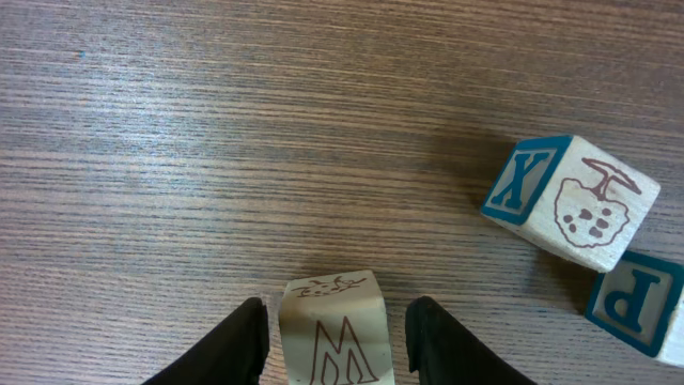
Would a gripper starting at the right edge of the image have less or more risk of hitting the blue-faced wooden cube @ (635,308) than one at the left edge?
More
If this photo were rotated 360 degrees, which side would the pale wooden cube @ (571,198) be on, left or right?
Right
